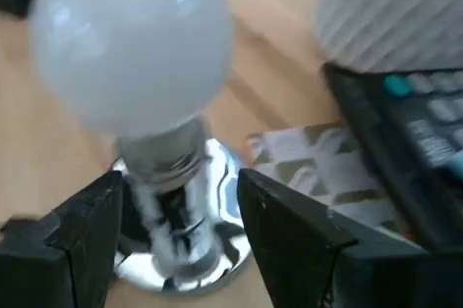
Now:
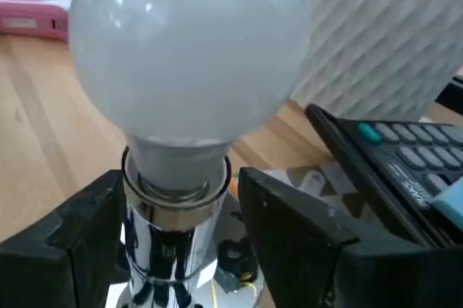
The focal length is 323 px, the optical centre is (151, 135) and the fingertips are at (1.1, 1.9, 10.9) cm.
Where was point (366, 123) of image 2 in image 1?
[396, 75]
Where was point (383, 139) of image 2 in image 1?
[412, 93]
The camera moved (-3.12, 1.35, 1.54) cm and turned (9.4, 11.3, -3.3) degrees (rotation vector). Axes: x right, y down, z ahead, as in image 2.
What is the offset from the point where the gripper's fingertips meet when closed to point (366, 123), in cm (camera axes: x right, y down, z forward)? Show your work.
Same point in image 1: (396, 75)
Lens distortion: small
Corrected for the turn = (396, 75) rotated by (-9.4, -11.3, 3.3) degrees = (307, 143)
Parallax in x = 307 - 366 = -59 px
Pixels from centre = 307 - 151 = 156 px
Depth = (focal length * move right - pixels from centre * move ahead) / parallax = (323 * (-3.12) - 156 * 1.54) / (-59) = (-1007.76 - 240.24) / (-59) = -1248 / (-59) = 21.2 cm
Right of the camera = (x - centre x) * depth / focal length = (366 - 151) * 21.2 / 323 = 14.1 cm
Down from the camera = (y - centre y) * depth / focal length = (123 - 135) * 21.2 / 323 = -0.8 cm
From the fingertips = (right, down, depth) - fingertips = (14.1, -0.8, 21.2) - (1.1, 1.9, 10.9) = (13.0, -2.7, 10.3) cm
Between the fingers? no
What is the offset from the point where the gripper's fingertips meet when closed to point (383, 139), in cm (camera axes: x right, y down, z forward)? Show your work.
Same point in image 1: (412, 93)
Lens distortion: small
Corrected for the turn = (412, 93) rotated by (-9.4, -11.3, 3.3) degrees = (320, 160)
Parallax in x = 320 - 383 = -63 px
Pixels from centre = 320 - 151 = 169 px
Depth = (focal length * move right - pixels from centre * move ahead) / parallax = (323 * (-3.12) - 169 * 1.54) / (-63) = (-1007.76 - 260.26) / (-63) = -1268.02 / (-63) = 20.1 cm
Right of the camera: about 14.6 cm
Down from the camera: about 0.3 cm
From the fingertips = (right, down, depth) - fingertips = (14.6, 0.3, 20.1) - (1.1, 1.9, 10.9) = (13.5, -1.6, 9.2) cm
Between the fingers? no
